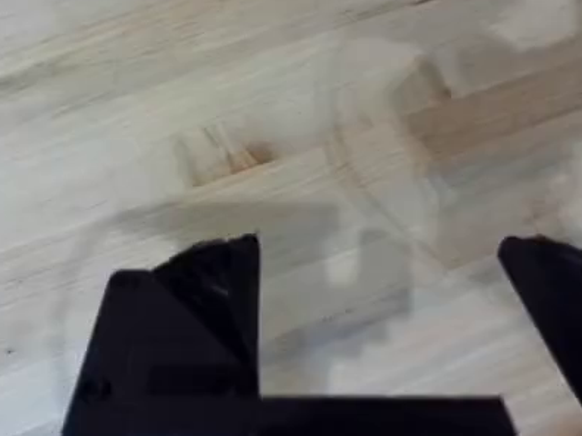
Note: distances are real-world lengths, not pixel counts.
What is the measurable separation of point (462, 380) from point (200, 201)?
26.5 centimetres

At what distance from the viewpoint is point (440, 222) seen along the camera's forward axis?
0.465m

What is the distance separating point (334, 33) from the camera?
462 millimetres

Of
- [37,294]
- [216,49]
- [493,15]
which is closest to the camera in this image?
[37,294]

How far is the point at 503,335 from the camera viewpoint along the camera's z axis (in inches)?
18.38

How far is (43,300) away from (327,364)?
23.4cm

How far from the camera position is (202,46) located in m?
0.445

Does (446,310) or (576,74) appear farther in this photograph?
(576,74)

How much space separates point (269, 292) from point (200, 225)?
0.079 meters

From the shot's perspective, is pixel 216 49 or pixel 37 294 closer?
pixel 37 294

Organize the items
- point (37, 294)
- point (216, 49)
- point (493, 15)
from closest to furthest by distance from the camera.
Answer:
point (37, 294) → point (216, 49) → point (493, 15)

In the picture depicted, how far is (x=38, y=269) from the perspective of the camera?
416mm

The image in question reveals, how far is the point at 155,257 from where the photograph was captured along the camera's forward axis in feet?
1.408

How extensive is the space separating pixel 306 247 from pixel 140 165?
0.502 ft

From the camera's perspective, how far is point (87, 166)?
1.397ft

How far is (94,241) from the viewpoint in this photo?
42.3 centimetres

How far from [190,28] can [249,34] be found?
5.0 centimetres

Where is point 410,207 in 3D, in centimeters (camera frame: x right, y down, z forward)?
(10.1, -0.9, 46.2)

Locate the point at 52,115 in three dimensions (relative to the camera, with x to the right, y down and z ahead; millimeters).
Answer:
(-195, -84, 424)

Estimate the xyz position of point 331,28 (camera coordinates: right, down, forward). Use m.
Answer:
(0.034, -0.163, 0.462)

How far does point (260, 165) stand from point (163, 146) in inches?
3.22

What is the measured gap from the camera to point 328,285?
0.448m

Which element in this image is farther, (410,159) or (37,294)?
(410,159)
